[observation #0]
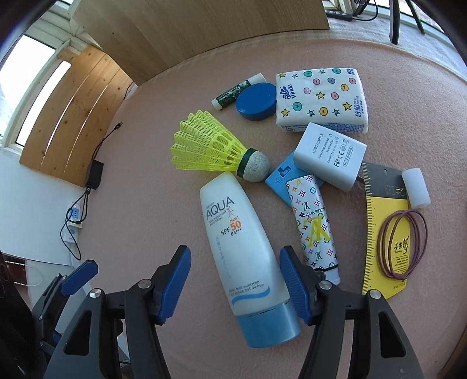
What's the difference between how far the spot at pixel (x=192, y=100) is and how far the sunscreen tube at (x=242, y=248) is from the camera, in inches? 4.9 in
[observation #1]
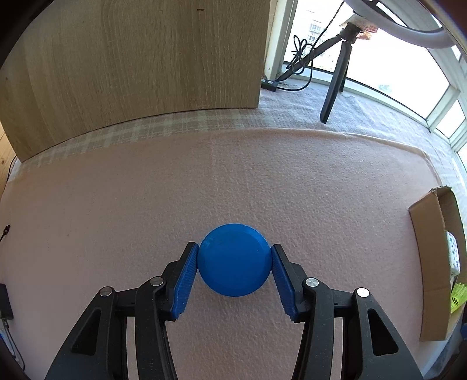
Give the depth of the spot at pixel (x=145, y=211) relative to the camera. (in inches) 6.5 in
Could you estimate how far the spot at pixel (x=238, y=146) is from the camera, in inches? 8.2 in
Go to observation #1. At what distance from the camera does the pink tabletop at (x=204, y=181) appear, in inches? 7.2 in
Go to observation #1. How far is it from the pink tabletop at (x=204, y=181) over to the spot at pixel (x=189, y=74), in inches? 5.8 in
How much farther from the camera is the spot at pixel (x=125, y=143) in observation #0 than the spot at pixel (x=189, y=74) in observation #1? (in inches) 5.4 in
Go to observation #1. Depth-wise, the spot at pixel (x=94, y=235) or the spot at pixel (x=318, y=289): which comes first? the spot at pixel (x=318, y=289)
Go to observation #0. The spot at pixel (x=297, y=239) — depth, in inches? 5.1 in
